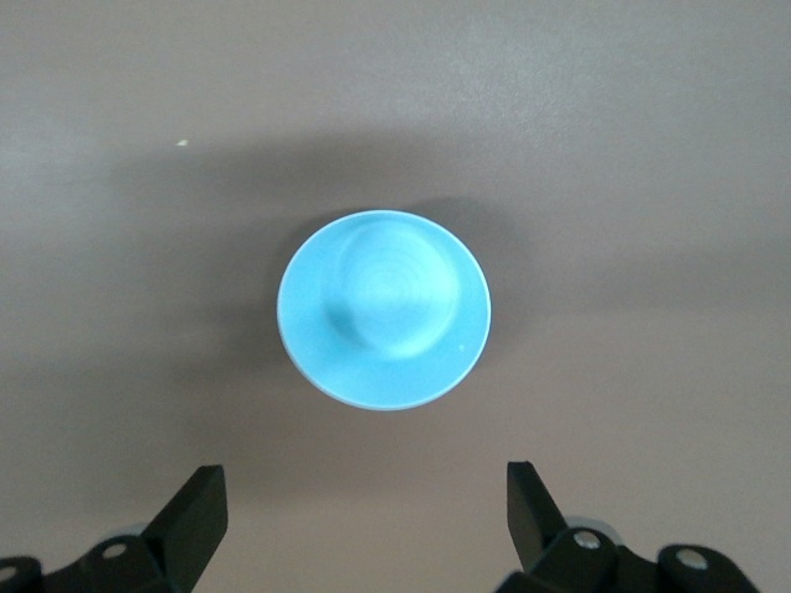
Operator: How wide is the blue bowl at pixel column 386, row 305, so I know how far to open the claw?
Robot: about 12.5 cm
